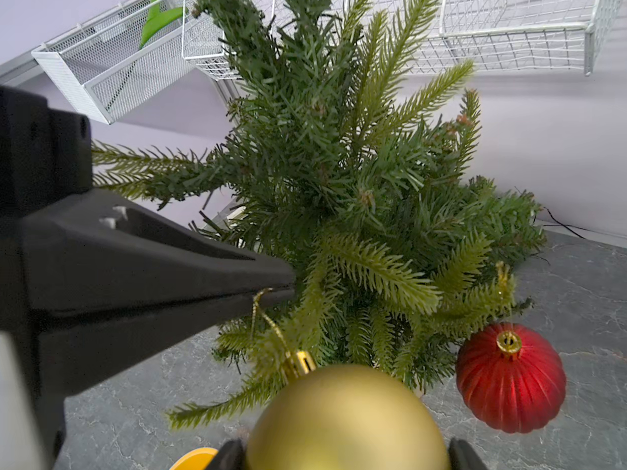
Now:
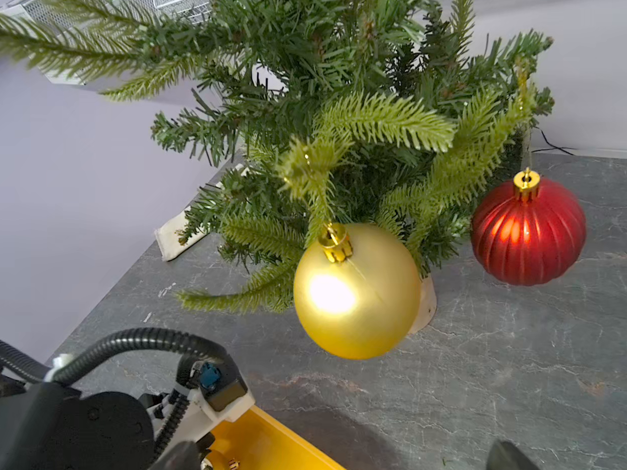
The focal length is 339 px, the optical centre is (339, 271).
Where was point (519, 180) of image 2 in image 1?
[501, 341]
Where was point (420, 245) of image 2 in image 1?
[407, 367]
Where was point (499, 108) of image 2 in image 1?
[490, 253]
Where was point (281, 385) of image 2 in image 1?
hidden
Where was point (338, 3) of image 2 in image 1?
[343, 147]
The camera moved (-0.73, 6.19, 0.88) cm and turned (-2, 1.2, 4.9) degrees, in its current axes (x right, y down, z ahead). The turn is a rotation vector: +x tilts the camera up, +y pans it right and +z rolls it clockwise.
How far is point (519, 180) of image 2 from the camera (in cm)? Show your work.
In image 1: (501, 341)
Lens distortion: small, but non-square pixels can throw off triangulation
Depth by eye ≈ 16.7 cm
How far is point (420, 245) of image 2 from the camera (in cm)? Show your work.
In image 1: (407, 367)
Lens distortion: small, but non-square pixels can throw off triangulation
Depth by eye ≈ 21.4 cm
